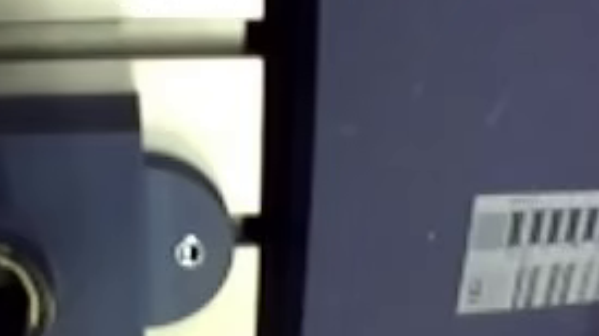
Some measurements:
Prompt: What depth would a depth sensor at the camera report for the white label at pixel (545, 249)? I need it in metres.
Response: 0.224

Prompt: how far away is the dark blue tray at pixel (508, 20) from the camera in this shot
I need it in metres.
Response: 0.195

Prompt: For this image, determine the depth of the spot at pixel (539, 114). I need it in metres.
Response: 0.207

